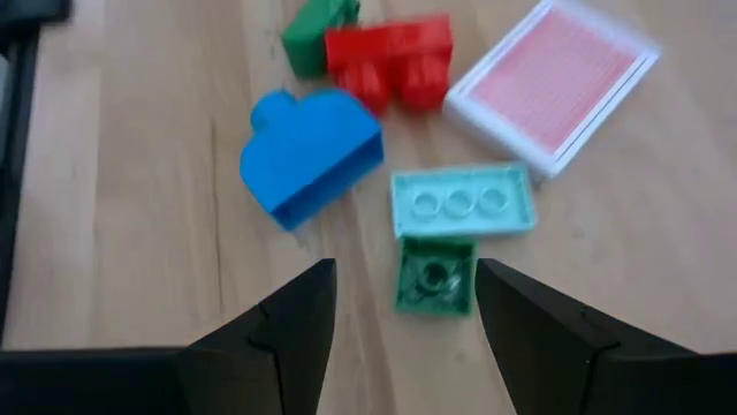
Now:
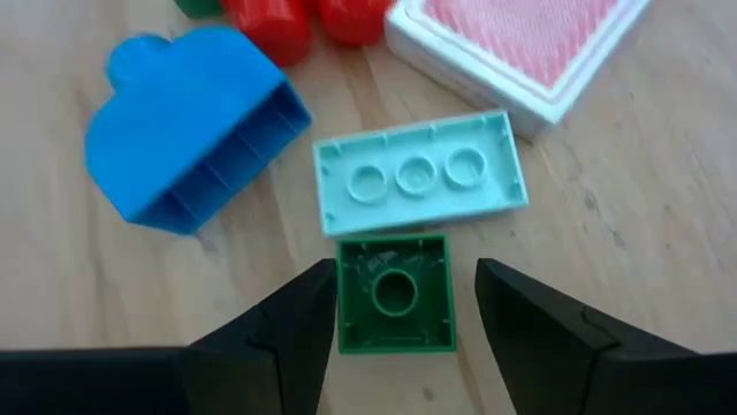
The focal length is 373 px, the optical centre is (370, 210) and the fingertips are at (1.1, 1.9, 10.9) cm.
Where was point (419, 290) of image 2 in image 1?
[451, 276]
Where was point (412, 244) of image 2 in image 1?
[450, 247]
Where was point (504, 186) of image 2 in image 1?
[519, 215]
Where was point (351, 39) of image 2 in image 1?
[419, 108]
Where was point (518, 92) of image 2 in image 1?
[531, 153]
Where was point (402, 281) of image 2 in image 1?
[440, 269]
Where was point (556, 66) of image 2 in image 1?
[558, 137]
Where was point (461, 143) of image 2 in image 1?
[491, 184]
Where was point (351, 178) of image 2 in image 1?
[415, 200]
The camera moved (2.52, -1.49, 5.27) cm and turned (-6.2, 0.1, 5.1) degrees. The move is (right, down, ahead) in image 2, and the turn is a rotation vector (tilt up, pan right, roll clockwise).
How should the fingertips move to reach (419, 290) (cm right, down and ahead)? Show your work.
Match in image 1: (451, 276)
Lens distortion: small
Corrected for the turn = (451, 276) rotated by (6.2, -0.1, -5.1) degrees = (453, 228)
Parallax in y = 228 − 290 = -62 px
Pixels from centre = 228 − 210 = 18 px
Depth = (focal length × move down − pixels from centre × move ahead) / parallax = (373 × (-1.49) − 18 × 5.27) / (-62) = (-555.77 − 94.86) / (-62) = -650.63 / (-62) = 10.5 cm
Right of the camera = (x − centre x) × depth / focal length = (419 − 370) × 10.5 / 373 = 1.4 cm
Down from the camera = (y − centre y) × depth / focal length = (290 − 210) × 10.5 / 373 = 2.3 cm
Offset = (right, down, depth) − fingertips = (1.4, 2.3, 10.5) − (1.1, 1.9, 10.9) = (0.3, 0.4, -0.4) cm
Between the fingers? yes
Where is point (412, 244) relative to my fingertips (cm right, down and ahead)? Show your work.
Match in image 1: (450, 247)
Lens distortion: small
Corrected for the turn = (450, 247) rotated by (6.2, -0.1, -5.1) degrees = (450, 199)
Parallax in y = 199 − 244 = -45 px
Pixels from centre = 199 − 210 = -11 px
Depth = (focal length × move down − pixels from centre × move ahead) / parallax = (373 × (-1.49) − (-11) × 5.27) / (-45) = (-555.77 − (-57.97)) / (-45) = -497.8 / (-45) = 11.1 cm
Right of the camera = (x − centre x) × depth / focal length = (412 − 370) × 11.1 / 373 = 1.2 cm
Down from the camera = (y − centre y) × depth / focal length = (244 − 210) × 11.1 / 373 = 1.0 cm
Offset = (right, down, depth) − fingertips = (1.2, 1.0, 11.1) − (1.1, 1.9, 10.9) = (0.1, -0.9, 0.2) cm
Between the fingers? yes
